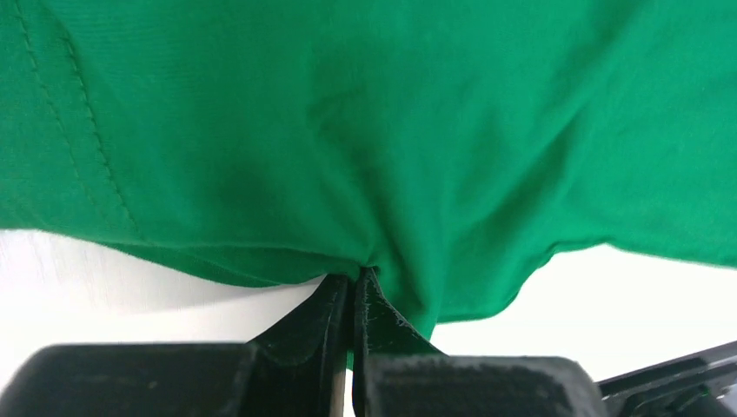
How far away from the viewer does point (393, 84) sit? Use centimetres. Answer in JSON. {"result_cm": 12.0}
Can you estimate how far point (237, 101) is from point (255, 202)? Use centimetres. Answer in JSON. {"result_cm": 3.4}
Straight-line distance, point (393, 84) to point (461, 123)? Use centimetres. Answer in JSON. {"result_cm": 3.1}
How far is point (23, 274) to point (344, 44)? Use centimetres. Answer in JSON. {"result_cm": 11.8}
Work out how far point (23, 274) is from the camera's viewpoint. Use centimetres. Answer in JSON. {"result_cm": 11.0}
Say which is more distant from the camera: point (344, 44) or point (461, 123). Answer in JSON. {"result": "point (461, 123)"}
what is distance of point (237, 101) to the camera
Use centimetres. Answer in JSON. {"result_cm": 10.9}
